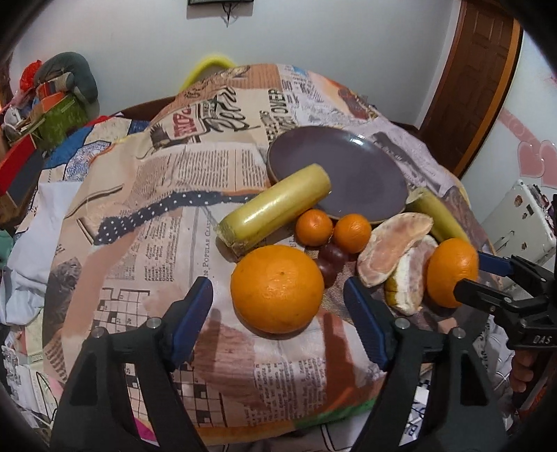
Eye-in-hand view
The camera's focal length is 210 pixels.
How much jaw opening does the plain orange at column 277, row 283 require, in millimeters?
60 millimeters
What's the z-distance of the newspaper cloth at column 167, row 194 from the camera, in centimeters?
20.5 centimeters
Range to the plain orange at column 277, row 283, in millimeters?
122 millimeters
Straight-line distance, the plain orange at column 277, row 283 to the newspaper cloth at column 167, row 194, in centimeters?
15.9 centimeters
